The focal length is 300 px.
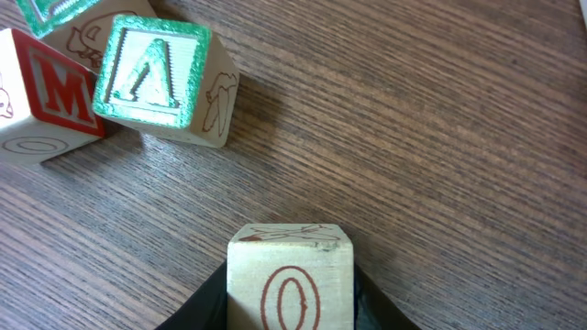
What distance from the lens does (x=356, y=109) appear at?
107mm

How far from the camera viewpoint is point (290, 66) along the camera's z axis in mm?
111

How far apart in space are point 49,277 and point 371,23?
0.501 ft

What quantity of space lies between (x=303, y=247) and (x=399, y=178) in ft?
0.158

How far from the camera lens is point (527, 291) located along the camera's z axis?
0.096 m

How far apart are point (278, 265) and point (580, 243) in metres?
0.100

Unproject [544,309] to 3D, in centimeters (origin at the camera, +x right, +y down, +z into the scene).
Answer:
(8.2, 4.7, 9.5)

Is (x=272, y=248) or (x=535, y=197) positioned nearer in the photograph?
(x=272, y=248)

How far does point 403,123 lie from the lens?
106mm

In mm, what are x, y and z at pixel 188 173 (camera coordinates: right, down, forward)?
(-38, 4, 110)

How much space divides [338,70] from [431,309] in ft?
0.291

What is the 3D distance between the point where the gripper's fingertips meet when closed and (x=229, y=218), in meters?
0.029

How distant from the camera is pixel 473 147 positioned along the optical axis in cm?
10.3

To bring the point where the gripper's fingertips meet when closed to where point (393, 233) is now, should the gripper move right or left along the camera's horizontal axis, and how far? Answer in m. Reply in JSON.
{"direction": "right", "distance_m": 0.035}

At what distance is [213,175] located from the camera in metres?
0.109

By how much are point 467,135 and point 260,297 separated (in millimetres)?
87

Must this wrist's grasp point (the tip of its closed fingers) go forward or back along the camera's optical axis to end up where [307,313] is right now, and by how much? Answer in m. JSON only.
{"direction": "back", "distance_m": 0.022}

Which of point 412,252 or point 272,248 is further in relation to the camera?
point 412,252

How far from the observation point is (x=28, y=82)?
0.288ft

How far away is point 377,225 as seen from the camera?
4.03 inches

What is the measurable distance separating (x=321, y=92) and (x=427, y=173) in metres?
0.047

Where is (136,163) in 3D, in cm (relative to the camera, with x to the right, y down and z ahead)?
(-5.8, 0.0, 11.2)

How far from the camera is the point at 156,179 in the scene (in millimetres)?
111

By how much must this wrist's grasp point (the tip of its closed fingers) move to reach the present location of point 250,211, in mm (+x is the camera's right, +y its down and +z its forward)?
(-14, -18, 12)
